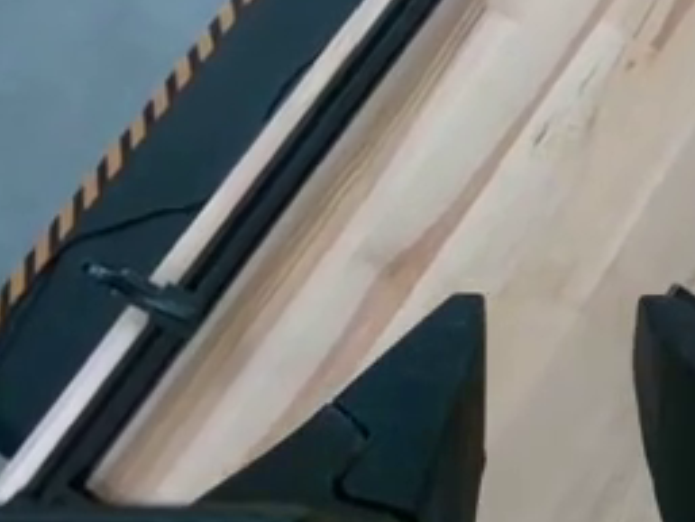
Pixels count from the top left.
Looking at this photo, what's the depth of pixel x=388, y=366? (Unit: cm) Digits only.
8.4
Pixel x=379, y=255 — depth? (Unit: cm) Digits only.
52.6
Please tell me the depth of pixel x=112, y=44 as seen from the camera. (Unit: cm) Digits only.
168.9
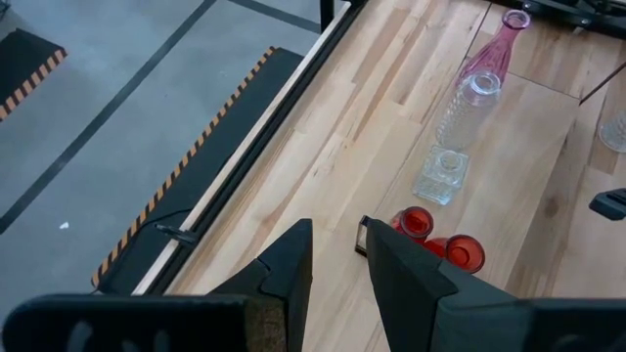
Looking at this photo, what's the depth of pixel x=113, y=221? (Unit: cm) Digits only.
148.5
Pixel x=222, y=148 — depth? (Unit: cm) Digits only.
158.8
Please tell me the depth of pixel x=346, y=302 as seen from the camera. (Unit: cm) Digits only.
47.0
